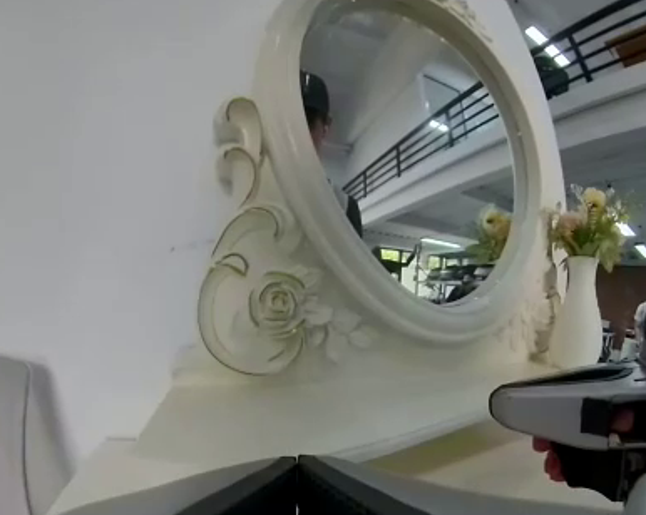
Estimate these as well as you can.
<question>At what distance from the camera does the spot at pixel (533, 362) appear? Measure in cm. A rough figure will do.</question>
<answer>40 centimeters.</answer>
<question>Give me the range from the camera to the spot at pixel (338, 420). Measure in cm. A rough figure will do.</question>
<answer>19 centimeters.</answer>
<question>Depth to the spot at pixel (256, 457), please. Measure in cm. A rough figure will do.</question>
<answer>13 centimeters.</answer>
